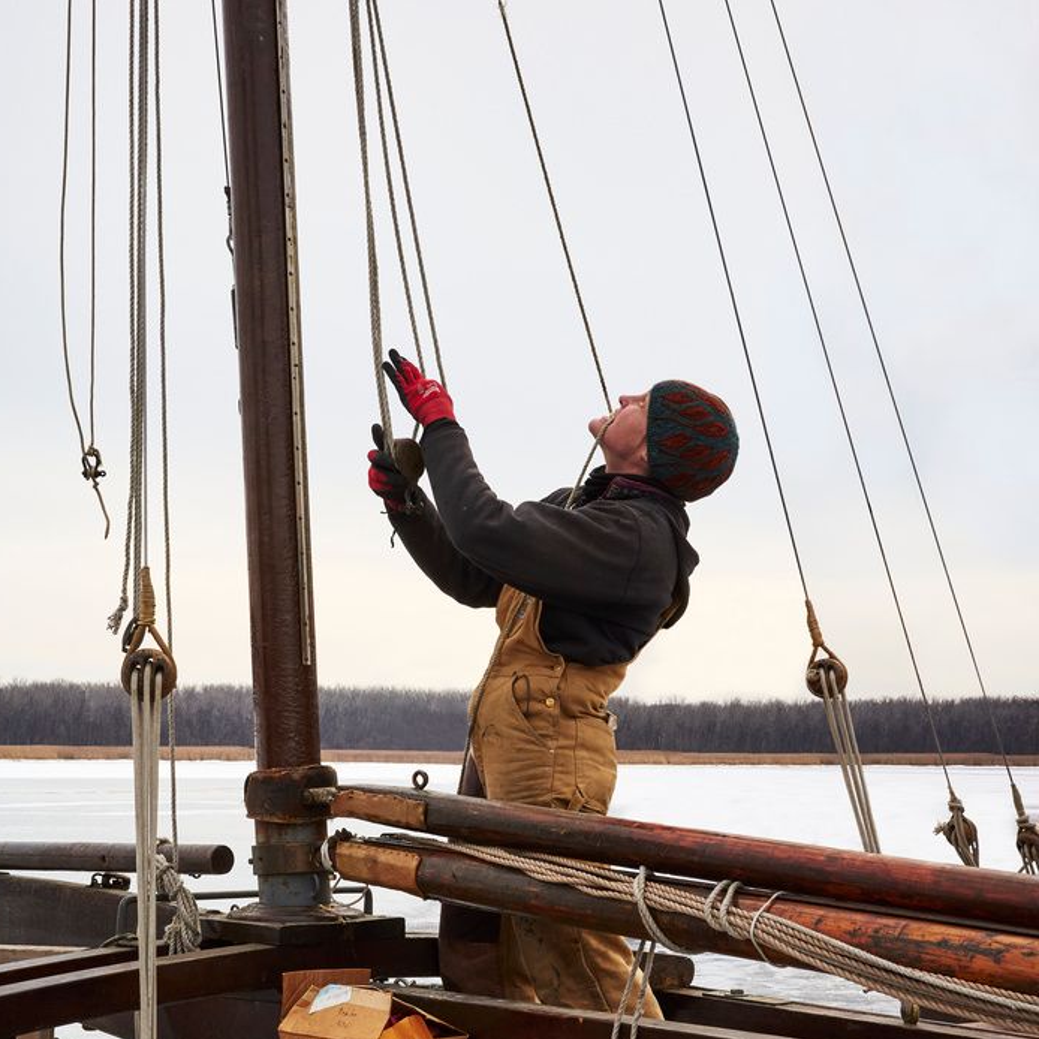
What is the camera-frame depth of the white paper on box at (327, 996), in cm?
271.1
